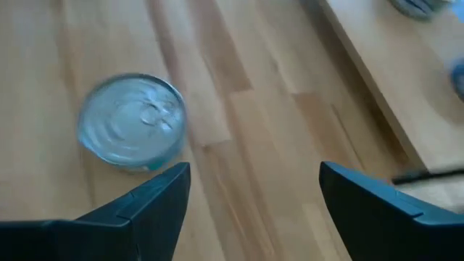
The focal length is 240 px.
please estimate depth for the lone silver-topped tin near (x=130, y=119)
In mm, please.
201 millimetres.
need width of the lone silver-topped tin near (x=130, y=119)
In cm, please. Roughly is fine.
9 centimetres.
